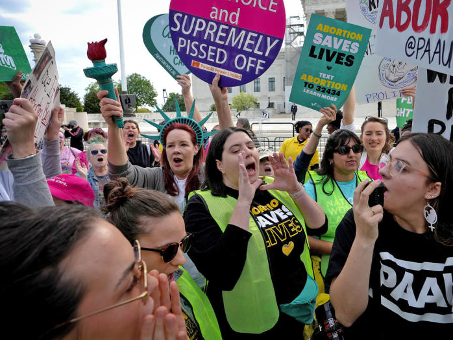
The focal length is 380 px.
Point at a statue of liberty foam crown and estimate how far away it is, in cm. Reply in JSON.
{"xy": [182, 121], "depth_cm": 199.0}
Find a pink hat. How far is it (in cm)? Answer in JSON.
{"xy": [71, 189], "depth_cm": 161.1}
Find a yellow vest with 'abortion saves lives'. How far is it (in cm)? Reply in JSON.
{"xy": [255, 272], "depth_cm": 131.6}
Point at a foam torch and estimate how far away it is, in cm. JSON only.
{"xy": [102, 72], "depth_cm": 142.3}
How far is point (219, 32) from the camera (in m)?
1.828
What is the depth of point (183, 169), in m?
1.895
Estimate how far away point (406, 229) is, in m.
1.161
